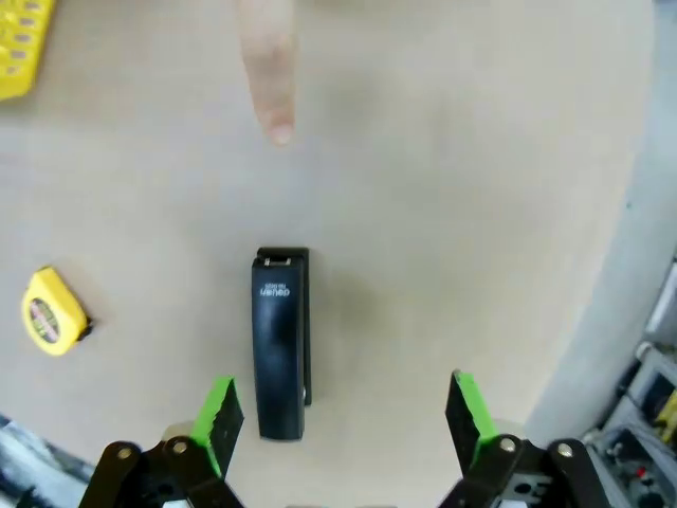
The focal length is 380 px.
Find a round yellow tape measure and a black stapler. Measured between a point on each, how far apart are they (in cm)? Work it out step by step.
Round yellow tape measure: at (53, 310), depth: about 23.1 cm
Black stapler: at (280, 344), depth: about 21.3 cm
Gap across the image: about 18.2 cm
Depth gap = 23.1 - 21.3 = 1.8 cm
Distance = sqrt(gap across the image^2 + depth gap^2) = sqrt(18.2^2 + 1.8^2) = 18.3 cm
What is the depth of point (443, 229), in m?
0.24
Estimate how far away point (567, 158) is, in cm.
22.2
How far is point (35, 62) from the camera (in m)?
0.19
